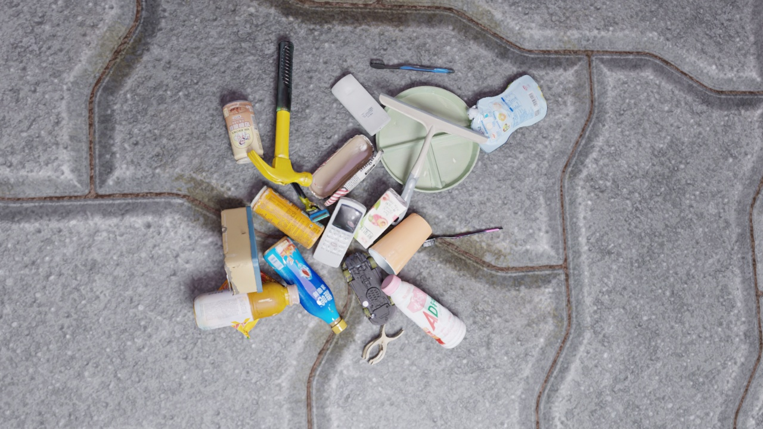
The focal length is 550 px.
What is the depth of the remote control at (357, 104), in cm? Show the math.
Edge pixels: (339, 79), (382, 128)
Physical size across the line of sight ~ 13.5 cm
Size in the image = sqrt((382 - 339)**2 + (128 - 79)**2) = 65 px
Depth = focal length * physical size / size in the image = 550 * 13.5 / 65 = 114.2 cm
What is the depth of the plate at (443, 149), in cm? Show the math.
Edge pixels: (429, 85), (429, 192)
Physical size across the line of sight ~ 23.0 cm
Size in the image = 192 - 85 = 107 px
Depth = focal length * physical size / size in the image = 550 * 23.0 / 107 = 118.2 cm
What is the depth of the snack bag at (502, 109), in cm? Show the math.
Edge pixels: (471, 128), (541, 90)
Physical size across the line of sight ~ 17.3 cm
Size in the image = sqrt((541 - 471)**2 + (128 - 90)**2) = 80 px
Depth = focal length * physical size / size in the image = 550 * 17.3 / 80 = 118.9 cm
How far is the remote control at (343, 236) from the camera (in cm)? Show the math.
Edge pixels: (354, 200), (323, 263)
Physical size across the line of sight ~ 14.2 cm
Size in the image = sqrt((354 - 323)**2 + (263 - 200)**2) = 70 px
Depth = focal length * physical size / size in the image = 550 * 14.2 / 70 = 111.6 cm
